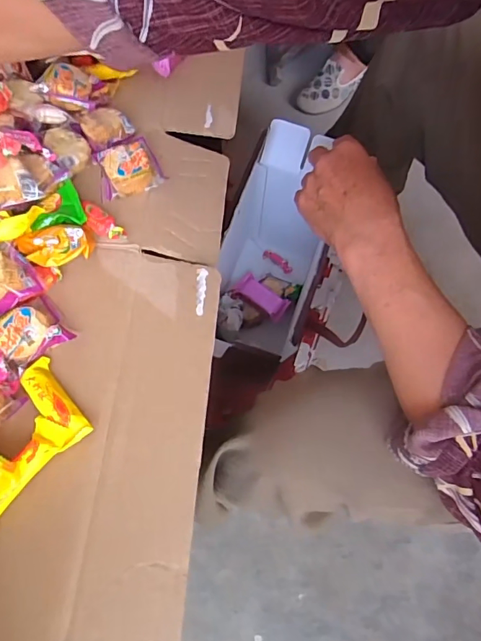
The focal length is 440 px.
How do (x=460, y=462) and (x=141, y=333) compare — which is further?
(x=141, y=333)

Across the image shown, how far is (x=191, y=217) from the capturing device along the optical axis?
0.419 m

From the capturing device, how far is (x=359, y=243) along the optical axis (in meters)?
0.344

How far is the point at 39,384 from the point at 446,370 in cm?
28.3

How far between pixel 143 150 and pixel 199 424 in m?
0.249

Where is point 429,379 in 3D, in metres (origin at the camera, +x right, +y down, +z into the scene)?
(0.128, 0.039, 0.299)

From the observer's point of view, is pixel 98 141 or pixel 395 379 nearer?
pixel 395 379

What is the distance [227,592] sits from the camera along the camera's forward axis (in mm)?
686

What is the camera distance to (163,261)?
1.261 ft

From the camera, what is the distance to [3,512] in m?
0.288

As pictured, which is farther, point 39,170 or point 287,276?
point 287,276

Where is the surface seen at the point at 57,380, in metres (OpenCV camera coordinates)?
(-0.136, 0.044, 0.330)

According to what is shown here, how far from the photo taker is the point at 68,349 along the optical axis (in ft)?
1.121

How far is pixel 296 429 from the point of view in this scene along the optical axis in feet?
1.012

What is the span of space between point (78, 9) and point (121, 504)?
29.5 cm

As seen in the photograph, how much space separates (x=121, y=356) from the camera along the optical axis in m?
0.345

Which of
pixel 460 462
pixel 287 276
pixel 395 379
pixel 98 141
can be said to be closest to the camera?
pixel 460 462

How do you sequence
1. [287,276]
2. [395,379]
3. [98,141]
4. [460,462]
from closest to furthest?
[460,462]
[395,379]
[98,141]
[287,276]

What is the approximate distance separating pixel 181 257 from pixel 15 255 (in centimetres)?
13.2

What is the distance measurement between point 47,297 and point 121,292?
0.191ft

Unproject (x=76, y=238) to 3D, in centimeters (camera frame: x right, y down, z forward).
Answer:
(-13.3, -6.6, 36.1)

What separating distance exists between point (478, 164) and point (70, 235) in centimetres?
56.0

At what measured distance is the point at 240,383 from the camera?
2.295ft
